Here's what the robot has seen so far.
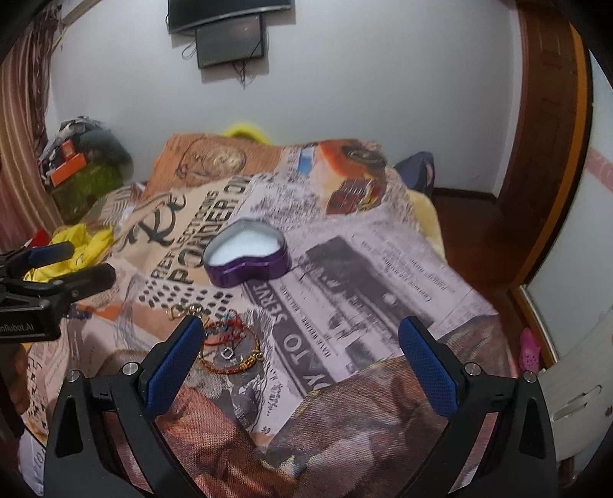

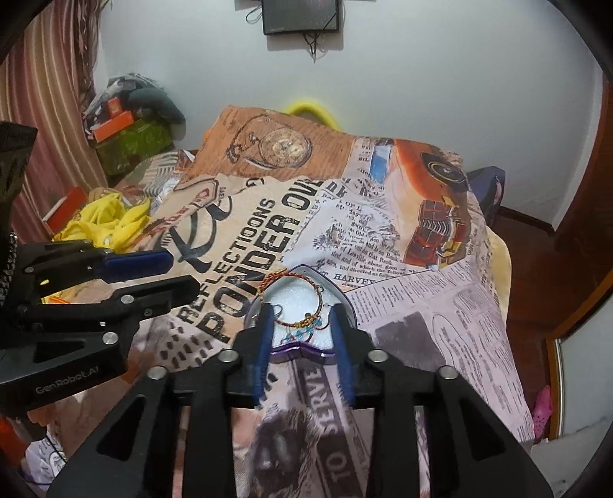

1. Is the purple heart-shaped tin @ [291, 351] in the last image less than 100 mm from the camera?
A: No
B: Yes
A: No
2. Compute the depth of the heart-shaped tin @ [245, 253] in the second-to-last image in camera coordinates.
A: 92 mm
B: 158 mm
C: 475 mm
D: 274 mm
D: 274 mm
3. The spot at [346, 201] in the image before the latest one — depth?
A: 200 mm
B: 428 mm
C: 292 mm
B: 428 mm
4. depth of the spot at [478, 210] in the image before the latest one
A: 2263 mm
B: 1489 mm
B: 1489 mm
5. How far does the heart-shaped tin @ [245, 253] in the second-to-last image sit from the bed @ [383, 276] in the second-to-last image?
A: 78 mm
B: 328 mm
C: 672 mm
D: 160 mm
D: 160 mm
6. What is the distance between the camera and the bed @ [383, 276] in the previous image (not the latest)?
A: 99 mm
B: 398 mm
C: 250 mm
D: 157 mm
C: 250 mm
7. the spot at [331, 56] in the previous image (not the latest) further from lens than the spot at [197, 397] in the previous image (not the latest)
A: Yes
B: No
A: Yes
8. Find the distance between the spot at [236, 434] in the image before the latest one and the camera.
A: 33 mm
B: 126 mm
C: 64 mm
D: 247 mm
B: 126 mm
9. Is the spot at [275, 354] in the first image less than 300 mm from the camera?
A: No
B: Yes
B: Yes
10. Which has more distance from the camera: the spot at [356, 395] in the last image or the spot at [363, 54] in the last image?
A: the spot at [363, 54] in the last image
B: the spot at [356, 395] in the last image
A: the spot at [363, 54] in the last image
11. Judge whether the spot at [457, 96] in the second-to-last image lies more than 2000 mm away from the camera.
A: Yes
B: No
B: No
